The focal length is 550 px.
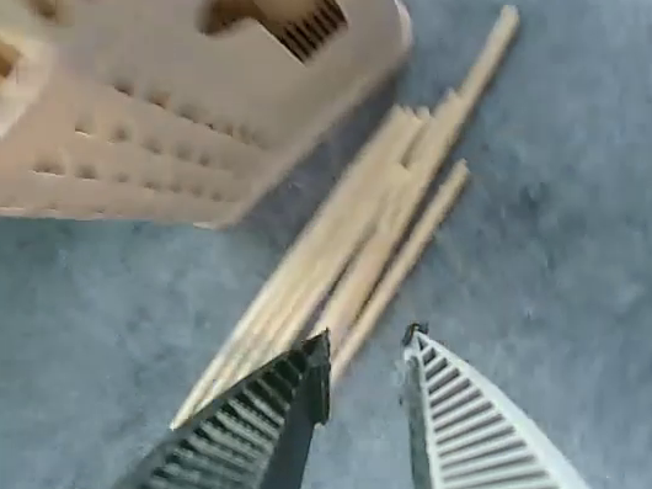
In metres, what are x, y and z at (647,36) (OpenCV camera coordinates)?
(0.131, -0.085, 0.224)

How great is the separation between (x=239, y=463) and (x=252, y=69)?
13.5 centimetres

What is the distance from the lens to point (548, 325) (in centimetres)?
23.2

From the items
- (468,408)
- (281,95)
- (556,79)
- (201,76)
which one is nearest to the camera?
(468,408)

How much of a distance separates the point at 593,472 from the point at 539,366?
0.048 m

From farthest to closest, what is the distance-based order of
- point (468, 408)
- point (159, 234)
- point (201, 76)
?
point (159, 234), point (201, 76), point (468, 408)

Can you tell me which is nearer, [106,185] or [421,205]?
[106,185]

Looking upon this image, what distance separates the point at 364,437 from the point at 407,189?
0.383 feet

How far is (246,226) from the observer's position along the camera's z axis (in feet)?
0.912

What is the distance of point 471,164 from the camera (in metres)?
0.245

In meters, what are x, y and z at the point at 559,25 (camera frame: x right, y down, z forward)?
(0.099, -0.093, 0.236)

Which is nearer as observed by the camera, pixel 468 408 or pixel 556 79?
pixel 468 408

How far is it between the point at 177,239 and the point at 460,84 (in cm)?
15.9

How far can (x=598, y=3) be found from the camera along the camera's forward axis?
231 millimetres

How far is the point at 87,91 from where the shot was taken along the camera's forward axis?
0.473 ft

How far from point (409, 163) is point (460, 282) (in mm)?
58

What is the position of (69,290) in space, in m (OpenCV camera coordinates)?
(-0.140, 0.025, 0.312)

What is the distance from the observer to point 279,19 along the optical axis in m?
0.188

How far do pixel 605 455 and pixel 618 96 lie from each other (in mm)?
148

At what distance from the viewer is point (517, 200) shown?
23.8cm

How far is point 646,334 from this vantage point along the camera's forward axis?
0.220 m

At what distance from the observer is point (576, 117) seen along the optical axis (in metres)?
0.232

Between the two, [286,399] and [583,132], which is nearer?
[286,399]
